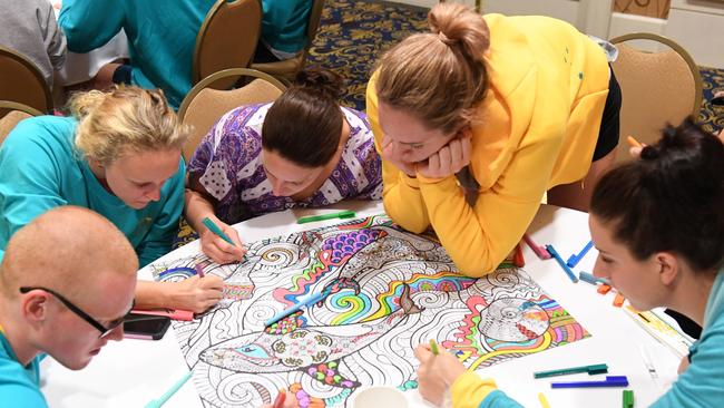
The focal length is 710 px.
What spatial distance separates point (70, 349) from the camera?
47.4 inches

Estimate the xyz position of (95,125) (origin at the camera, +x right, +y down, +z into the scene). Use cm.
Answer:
(-65, -19, 172)

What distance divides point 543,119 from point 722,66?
11.4 ft

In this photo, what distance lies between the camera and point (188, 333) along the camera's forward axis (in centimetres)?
149

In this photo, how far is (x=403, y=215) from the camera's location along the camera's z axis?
5.99 feet

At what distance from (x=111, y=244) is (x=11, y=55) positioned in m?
1.43

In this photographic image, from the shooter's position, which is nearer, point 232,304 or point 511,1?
point 232,304

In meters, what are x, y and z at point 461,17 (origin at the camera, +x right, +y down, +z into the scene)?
(0.22, -0.41, 1.56)

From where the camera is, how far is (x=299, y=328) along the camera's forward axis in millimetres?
1517

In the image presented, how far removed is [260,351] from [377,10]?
14.3 feet

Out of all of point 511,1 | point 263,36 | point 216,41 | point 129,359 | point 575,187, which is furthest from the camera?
point 511,1

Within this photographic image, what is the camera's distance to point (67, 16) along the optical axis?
9.32 feet

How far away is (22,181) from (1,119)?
0.44 m

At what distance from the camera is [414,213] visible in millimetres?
1811

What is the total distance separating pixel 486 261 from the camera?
1.65 meters

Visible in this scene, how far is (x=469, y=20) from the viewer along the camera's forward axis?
1562 millimetres

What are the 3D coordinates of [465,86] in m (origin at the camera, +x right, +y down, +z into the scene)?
(0.23, -0.26, 1.56)

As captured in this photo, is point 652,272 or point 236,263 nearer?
point 652,272

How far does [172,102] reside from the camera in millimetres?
2955

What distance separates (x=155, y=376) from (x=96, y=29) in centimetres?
186

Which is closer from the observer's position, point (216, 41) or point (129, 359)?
point (129, 359)

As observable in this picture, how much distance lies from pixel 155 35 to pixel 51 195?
1.31 meters

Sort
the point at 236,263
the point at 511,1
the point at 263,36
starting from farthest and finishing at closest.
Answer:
the point at 511,1, the point at 263,36, the point at 236,263
